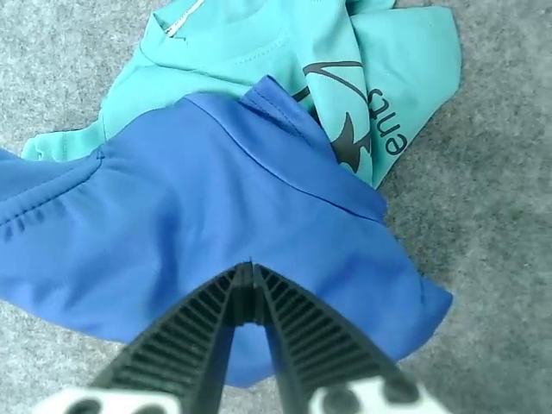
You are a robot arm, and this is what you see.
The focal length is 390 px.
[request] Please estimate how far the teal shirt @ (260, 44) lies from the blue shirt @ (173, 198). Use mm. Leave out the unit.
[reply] 105
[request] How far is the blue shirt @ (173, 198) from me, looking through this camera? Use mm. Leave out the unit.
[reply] 188
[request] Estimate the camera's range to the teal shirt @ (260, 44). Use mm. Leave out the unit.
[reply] 224
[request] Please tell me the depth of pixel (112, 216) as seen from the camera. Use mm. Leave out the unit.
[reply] 169
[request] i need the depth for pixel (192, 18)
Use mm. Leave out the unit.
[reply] 234
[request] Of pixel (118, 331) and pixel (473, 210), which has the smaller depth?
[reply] pixel (118, 331)
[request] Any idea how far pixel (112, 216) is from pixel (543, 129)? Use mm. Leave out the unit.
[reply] 251
